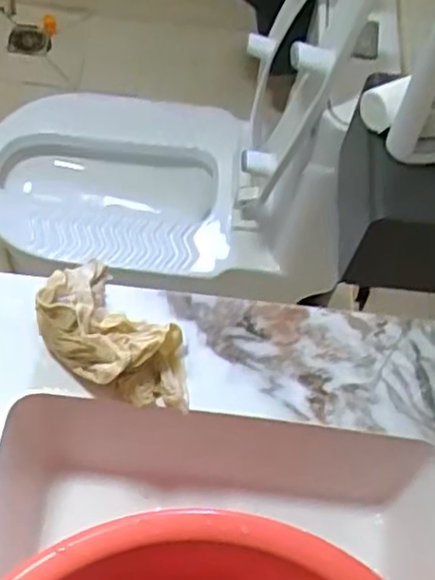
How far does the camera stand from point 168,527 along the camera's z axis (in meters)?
0.411

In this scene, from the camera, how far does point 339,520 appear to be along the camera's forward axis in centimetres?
53.6

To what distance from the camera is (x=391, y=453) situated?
48.4 centimetres

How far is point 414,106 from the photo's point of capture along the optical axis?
651mm

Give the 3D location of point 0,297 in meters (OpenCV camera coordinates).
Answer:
(-0.177, 0.007, 0.543)

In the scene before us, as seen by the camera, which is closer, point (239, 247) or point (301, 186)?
point (301, 186)

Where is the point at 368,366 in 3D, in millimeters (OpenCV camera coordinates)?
(112, 58, 502)

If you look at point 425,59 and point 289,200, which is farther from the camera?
point 289,200

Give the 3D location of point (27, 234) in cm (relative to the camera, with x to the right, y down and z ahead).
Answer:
(-37.4, -10.4, 132.8)

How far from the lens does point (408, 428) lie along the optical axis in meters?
0.478

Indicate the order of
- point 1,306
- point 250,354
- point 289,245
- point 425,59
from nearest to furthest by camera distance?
point 250,354 < point 1,306 < point 425,59 < point 289,245

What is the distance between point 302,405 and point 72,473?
0.644 feet

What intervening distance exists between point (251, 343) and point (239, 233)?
2.541 ft

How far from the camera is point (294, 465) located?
50.2 cm

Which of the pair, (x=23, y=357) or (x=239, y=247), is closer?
(x=23, y=357)

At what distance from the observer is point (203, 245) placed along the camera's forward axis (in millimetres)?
1273

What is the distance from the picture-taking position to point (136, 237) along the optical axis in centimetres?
129.7

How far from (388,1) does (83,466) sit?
30.78 inches

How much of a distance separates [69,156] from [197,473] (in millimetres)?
986

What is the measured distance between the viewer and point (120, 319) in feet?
1.509

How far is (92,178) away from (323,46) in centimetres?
62.8

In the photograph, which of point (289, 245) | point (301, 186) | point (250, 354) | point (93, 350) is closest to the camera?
point (93, 350)

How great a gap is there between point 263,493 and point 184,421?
114mm
